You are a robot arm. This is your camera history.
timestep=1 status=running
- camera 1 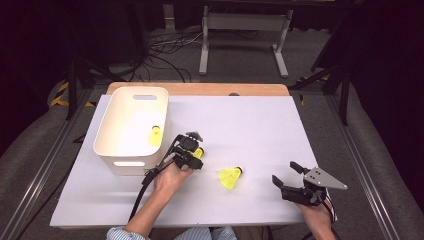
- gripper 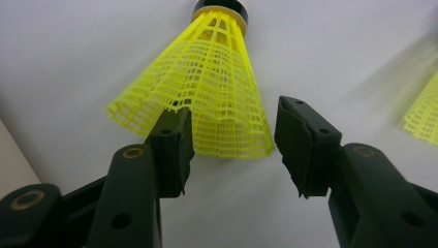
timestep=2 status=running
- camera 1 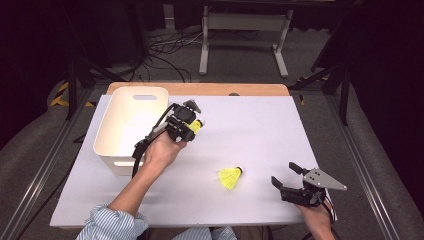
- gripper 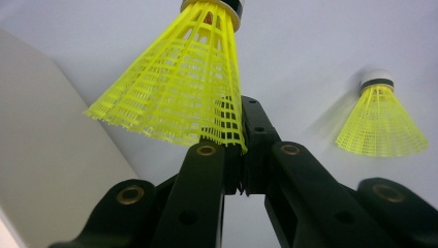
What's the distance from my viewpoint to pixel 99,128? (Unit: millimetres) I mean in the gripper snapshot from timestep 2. 209 mm
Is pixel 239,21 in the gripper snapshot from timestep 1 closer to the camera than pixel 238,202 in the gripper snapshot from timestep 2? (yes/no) yes
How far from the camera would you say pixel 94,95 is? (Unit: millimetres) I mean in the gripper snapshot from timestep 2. 223 mm
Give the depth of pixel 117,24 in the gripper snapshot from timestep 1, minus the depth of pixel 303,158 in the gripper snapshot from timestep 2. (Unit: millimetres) 47 mm
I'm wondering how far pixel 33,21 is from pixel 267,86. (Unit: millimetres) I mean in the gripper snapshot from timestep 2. 247 mm
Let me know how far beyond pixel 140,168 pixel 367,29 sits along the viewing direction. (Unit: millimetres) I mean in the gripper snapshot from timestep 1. 63 mm
